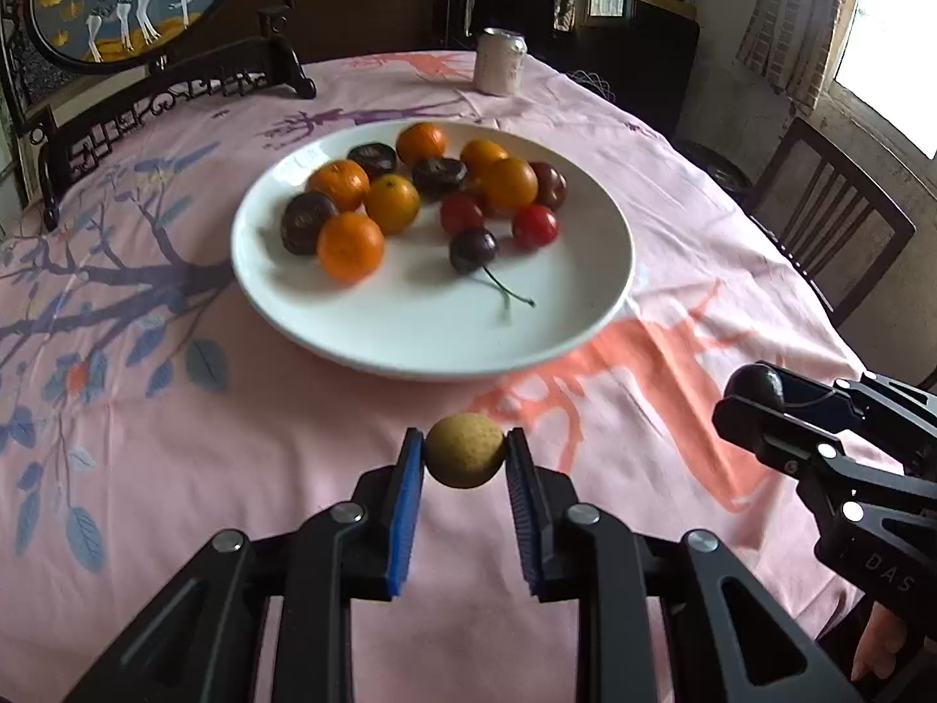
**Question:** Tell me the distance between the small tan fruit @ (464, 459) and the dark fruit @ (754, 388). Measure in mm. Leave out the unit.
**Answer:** 113

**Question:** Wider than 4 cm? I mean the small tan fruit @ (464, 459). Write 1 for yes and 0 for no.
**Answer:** 0

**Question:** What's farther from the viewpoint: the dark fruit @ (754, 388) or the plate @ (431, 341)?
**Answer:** plate

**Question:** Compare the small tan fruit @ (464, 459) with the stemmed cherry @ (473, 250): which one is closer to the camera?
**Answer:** small tan fruit

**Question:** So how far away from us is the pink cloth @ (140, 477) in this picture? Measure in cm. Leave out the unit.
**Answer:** 14

